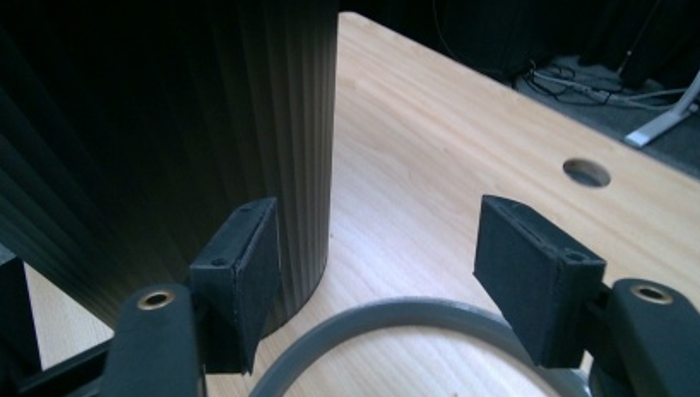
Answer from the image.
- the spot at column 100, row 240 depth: 153 mm
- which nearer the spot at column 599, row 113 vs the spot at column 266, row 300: The spot at column 266, row 300
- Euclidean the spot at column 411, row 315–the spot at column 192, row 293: 238 mm
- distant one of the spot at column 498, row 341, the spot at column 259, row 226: The spot at column 498, row 341
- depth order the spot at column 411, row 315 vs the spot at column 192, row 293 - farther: The spot at column 411, row 315
